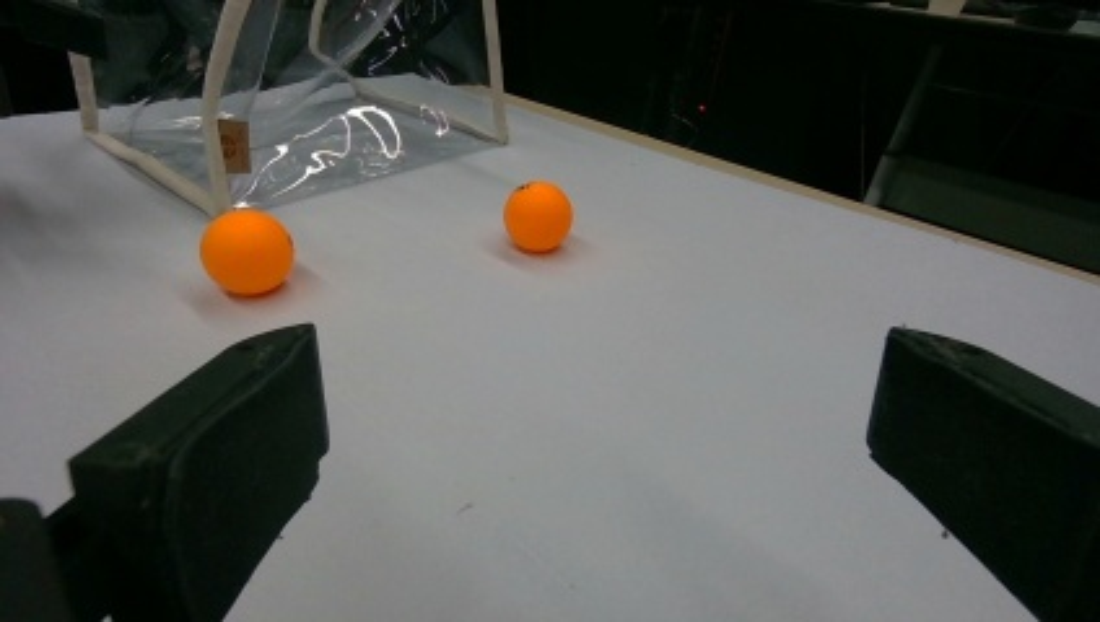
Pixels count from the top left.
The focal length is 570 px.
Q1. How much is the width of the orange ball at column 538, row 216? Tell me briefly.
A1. Somewhere near 3.8 cm.

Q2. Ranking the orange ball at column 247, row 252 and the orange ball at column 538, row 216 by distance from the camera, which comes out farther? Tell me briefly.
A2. It's the orange ball at column 538, row 216.

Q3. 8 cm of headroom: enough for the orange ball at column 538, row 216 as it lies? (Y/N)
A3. Y

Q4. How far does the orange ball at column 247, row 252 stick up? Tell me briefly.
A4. I'd say 3.8 cm.

